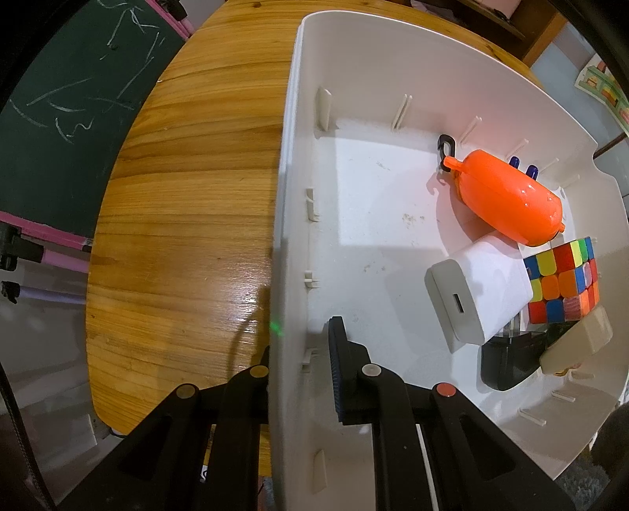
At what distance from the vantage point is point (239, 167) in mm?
144

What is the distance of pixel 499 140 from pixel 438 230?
0.356 ft

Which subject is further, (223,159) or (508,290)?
(223,159)

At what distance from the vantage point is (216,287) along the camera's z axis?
13.1 cm

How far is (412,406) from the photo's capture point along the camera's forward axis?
64 millimetres

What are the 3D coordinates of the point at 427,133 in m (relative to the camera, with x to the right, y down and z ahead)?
(0.085, -0.097, 0.150)

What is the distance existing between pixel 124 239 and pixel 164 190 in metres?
0.047

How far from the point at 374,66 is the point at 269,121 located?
0.085m

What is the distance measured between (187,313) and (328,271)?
0.087m

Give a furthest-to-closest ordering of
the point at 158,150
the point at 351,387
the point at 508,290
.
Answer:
the point at 158,150, the point at 508,290, the point at 351,387

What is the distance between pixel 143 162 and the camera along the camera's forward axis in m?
0.143

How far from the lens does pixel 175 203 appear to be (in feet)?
0.453

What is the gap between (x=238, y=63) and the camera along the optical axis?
16.5 cm

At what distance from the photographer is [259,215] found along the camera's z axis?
139mm

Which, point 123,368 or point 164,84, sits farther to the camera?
point 164,84

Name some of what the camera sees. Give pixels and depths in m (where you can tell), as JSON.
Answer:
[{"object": "white square charger block", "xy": [478, 289], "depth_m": 0.105}, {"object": "white rectangular plastic bin", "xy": [393, 55]}, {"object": "orange oval plastic case", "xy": [507, 201], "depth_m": 0.091}, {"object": "round varnished wooden table", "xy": [189, 220], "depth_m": 0.136}]

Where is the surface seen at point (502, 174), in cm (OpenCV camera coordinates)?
(9.7, -4.6, 9.2)

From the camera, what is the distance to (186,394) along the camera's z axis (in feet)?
0.204
